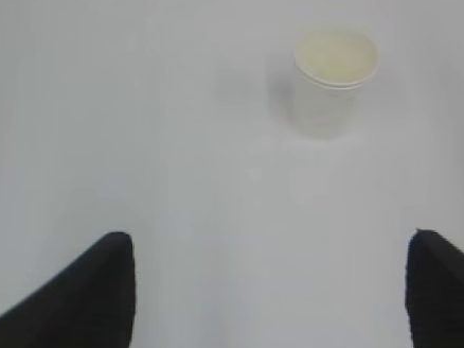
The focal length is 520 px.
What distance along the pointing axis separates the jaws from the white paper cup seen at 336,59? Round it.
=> 0.35 m forward.
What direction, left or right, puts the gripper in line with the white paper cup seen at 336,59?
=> right
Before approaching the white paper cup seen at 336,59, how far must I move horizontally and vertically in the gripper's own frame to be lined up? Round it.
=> 0.06 m right; 0.03 m down.
